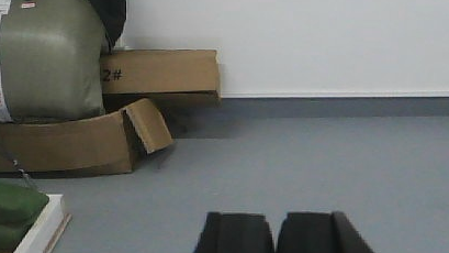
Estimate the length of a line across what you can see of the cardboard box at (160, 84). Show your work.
Physical size ≈ 23.3 cm
Opposite edges: (160, 51), (160, 105)
Apparent size = 105 − 51 = 54 px
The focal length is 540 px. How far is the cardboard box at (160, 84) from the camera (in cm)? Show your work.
Distance from the camera = focal length × physical size ÷ apparent size = 540 × 23.3 ÷ 54 = 233.0 cm
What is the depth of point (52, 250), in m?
1.63
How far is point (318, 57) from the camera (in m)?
2.50
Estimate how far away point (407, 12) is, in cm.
243.1
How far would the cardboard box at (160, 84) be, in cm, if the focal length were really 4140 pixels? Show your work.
Distance from the camera = focal length × physical size ÷ apparent size = 4140 × 23.3 ÷ 54 = 1786.3 cm
